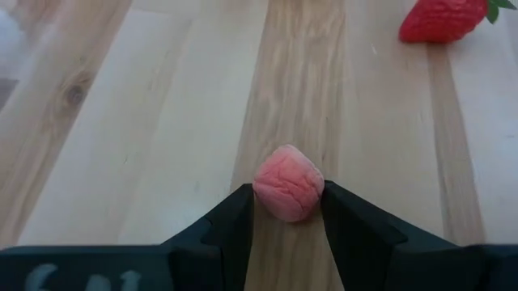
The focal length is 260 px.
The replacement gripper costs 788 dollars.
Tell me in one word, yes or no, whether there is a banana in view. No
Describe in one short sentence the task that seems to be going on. A gripper seems to be picking up or putting down a small pink object on a wooden surface.
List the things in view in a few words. Black gripper, pink object, red strawberry, wooden surface
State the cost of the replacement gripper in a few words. 788 dollars
The gripper tips — how far from the small pink toy fruit @ (288, 182) (cm)? Answer in JSON. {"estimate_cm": 1.0}
